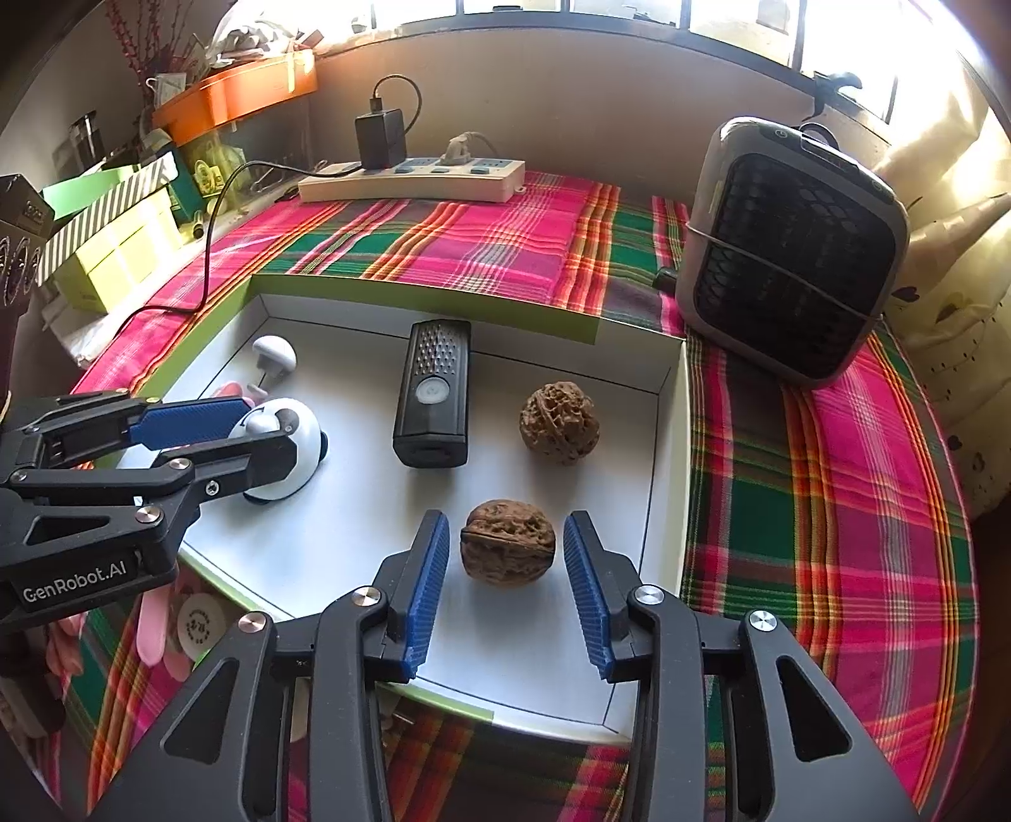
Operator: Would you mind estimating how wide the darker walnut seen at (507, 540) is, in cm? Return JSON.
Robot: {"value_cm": 2.8}
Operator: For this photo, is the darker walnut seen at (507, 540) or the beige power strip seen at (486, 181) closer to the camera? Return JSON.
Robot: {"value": "darker walnut"}
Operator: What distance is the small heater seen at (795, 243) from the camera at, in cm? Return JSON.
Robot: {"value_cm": 12.7}
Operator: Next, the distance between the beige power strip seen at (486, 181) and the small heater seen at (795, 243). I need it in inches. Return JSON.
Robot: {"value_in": 10.5}
